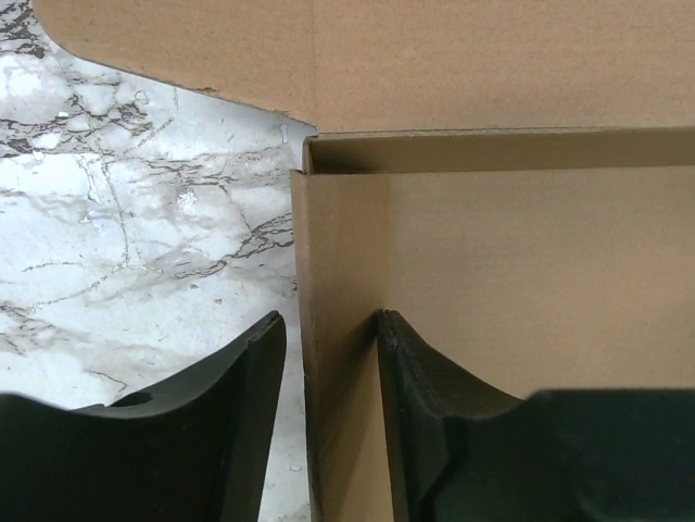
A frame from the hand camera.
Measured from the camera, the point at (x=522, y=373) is 17.8 centimetres away.
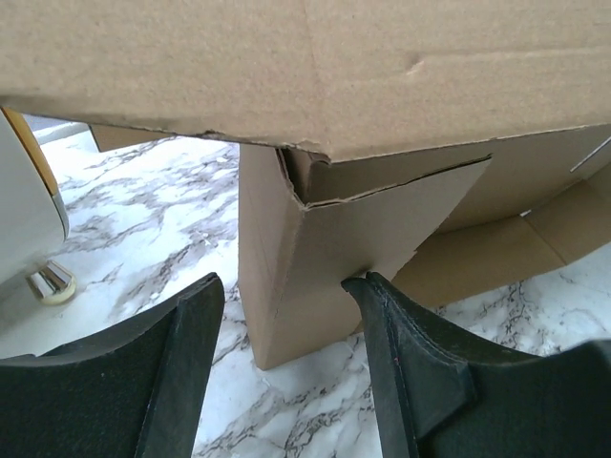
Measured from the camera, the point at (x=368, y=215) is 10.9 centimetres away.
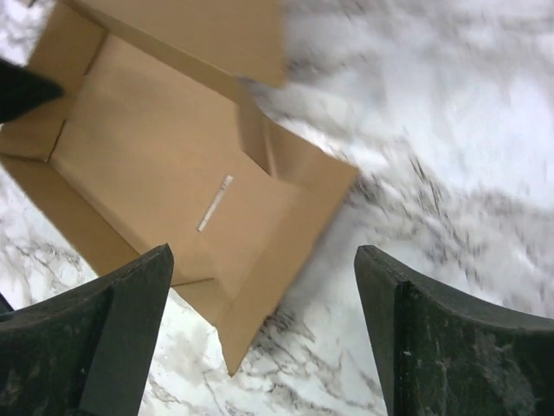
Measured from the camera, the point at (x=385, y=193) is 25.1 centimetres away.
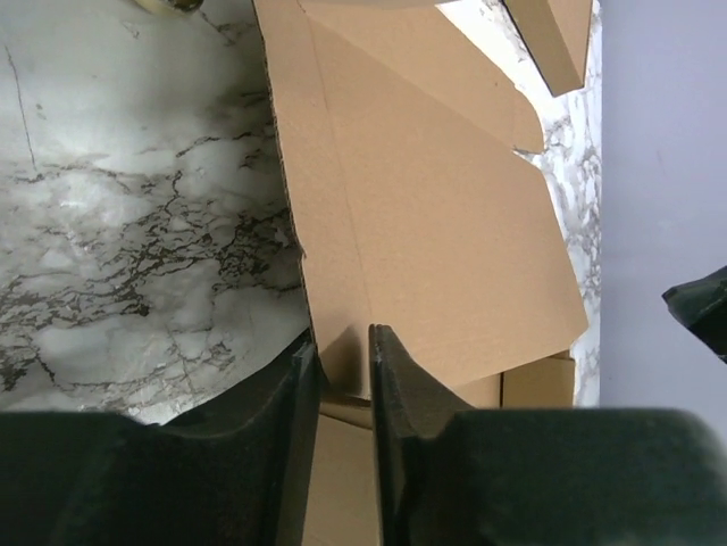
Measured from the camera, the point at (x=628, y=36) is 67.6 centimetres away.
